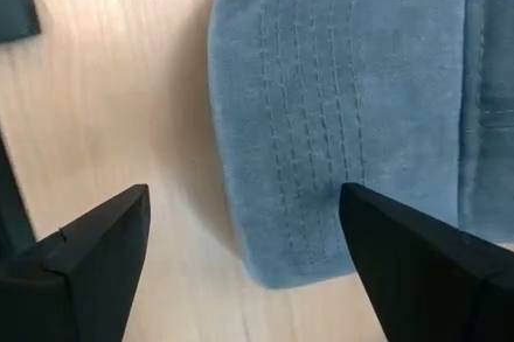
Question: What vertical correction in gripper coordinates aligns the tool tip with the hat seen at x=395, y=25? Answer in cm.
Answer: It's 5 centimeters up in the gripper's frame.

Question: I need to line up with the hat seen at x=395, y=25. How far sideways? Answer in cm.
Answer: Just about 4 centimeters to the right.

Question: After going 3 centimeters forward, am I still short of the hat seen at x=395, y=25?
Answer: No

